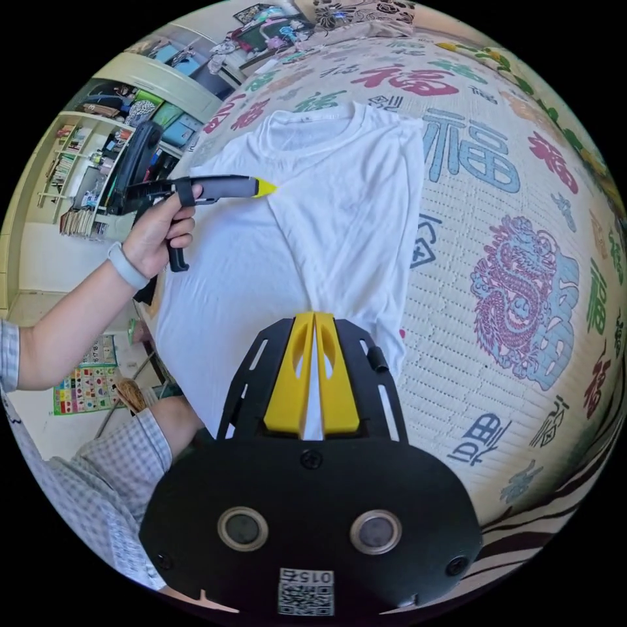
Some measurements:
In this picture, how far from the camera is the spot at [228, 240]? 252mm.
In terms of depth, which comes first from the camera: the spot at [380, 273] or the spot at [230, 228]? The spot at [380, 273].
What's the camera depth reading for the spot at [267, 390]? 69mm.
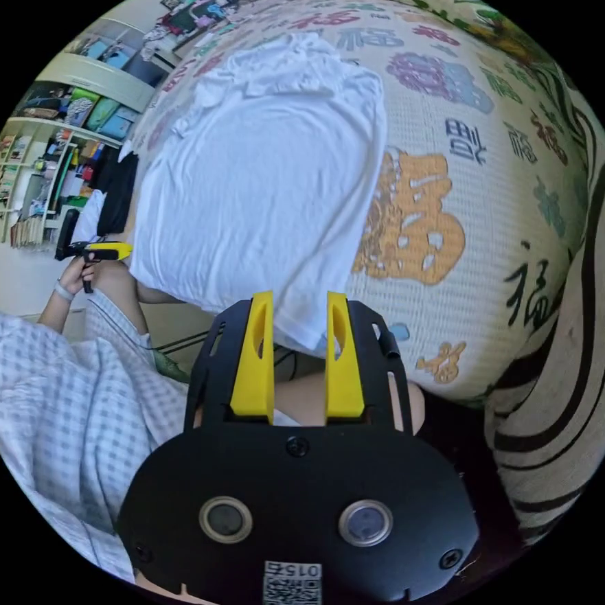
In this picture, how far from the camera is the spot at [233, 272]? 237mm.
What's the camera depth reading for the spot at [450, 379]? 165mm.
